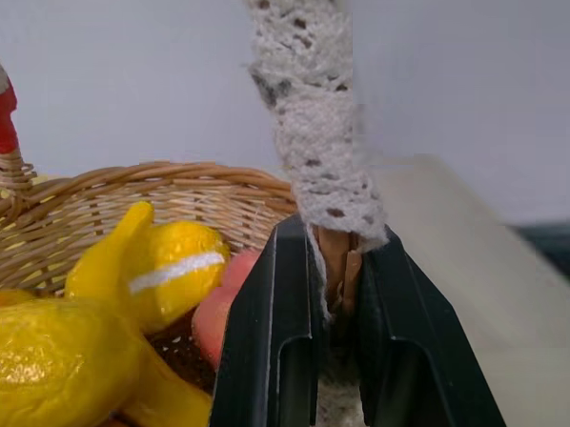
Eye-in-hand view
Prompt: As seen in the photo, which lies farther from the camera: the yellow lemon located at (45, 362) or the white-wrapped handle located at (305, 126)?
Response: yellow lemon

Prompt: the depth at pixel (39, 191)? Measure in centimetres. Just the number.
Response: 21.6

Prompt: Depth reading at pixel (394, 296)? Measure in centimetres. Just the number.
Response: 6.2

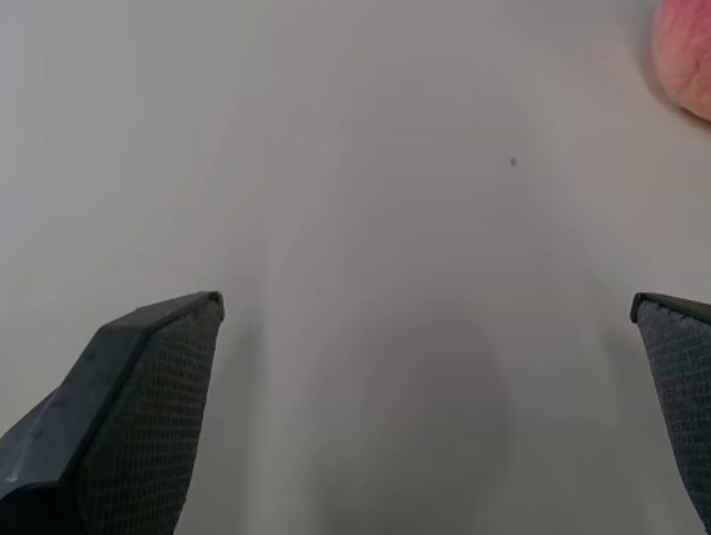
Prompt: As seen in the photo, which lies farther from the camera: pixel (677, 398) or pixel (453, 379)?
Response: pixel (453, 379)

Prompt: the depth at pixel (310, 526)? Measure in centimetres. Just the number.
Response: 10.6

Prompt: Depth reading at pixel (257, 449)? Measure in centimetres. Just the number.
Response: 11.4

